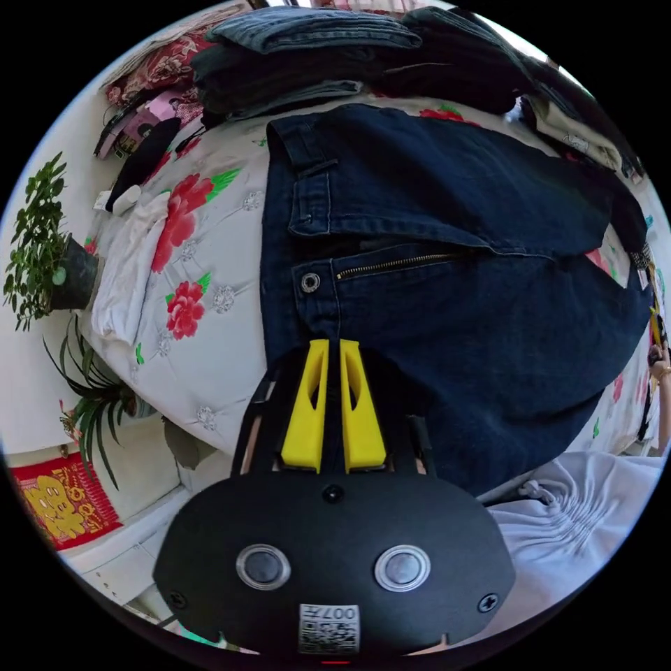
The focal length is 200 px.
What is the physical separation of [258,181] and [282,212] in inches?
5.10

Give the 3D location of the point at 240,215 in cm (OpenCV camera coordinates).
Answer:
(-16.4, -20.2, 25.8)

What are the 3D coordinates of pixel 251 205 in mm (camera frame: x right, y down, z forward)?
(-145, -217, 256)

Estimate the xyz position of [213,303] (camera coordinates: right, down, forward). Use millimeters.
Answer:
(-188, -53, 253)

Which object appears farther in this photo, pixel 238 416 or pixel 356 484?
pixel 238 416

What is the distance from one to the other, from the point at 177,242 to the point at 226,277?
0.578ft

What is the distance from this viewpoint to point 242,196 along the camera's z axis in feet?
0.854

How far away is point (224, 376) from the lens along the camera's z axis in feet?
0.786

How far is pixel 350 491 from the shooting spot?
4.7 cm

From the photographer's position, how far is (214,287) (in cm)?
25.5

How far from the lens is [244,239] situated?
25.3 cm

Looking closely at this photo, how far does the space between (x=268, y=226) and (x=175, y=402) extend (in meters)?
0.321

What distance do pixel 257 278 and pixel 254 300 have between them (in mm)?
31

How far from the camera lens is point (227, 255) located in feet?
0.838

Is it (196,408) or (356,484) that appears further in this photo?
(196,408)

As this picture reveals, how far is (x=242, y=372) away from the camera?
0.779 ft

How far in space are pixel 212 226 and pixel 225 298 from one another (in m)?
0.149

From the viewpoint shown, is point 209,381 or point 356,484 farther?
point 209,381

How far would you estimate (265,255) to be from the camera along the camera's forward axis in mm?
228

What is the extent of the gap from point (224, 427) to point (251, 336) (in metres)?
0.139

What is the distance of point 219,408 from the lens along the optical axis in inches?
9.32
